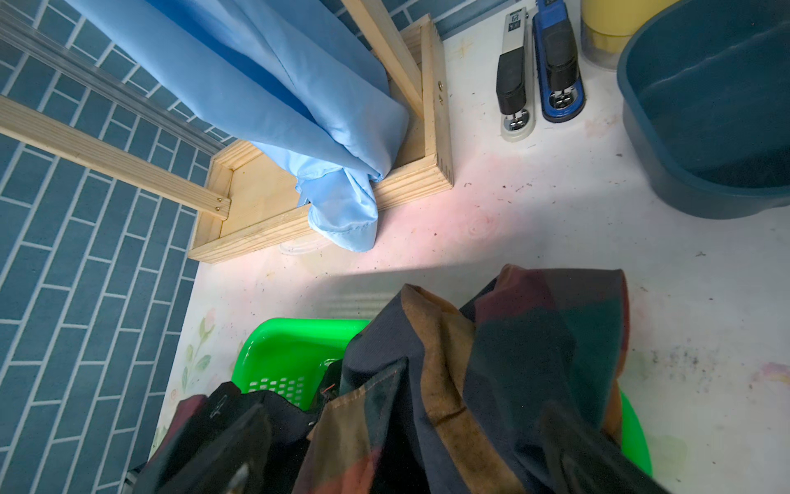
Prompt: How far forward is the green basket at (289, 350), measured from the fingertips along where the gripper points? Answer in millimeters. Format: JSON
Response: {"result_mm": 197}

Prompt: Estimate the left/right move needed to align the gripper with the green basket at (289, 350). Answer in millimeters. Format: JSON Positive means left.
Response: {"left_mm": 139}

Prompt: Does reaching the dark blue tub at (703, 67) mean moving the hand left or right? Format: JSON
Response: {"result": "right"}

Prompt: Would the gripper still be short of the dark blue tub at (703, 67) after advancing 120 mm in the direction it points? Format: JSON
Response: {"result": true}

Prompt: From the wrist camera's point of view, how high or low is the dark blue tub at (703, 67) relative to the gripper's aim? Answer in millimeters. Format: JSON Use signs: + is down.
Response: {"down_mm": -119}

